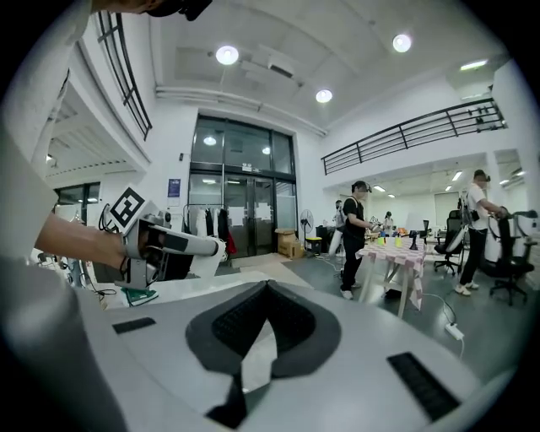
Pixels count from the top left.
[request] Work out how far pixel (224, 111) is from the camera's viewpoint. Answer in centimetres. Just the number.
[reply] 307
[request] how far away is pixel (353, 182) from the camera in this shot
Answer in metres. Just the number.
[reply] 3.76
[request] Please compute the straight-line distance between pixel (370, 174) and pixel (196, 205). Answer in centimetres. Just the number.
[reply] 491
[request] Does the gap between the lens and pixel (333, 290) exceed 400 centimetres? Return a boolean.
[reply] false
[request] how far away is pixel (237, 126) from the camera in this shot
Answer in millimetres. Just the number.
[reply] 3595
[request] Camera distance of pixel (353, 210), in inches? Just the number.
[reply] 60
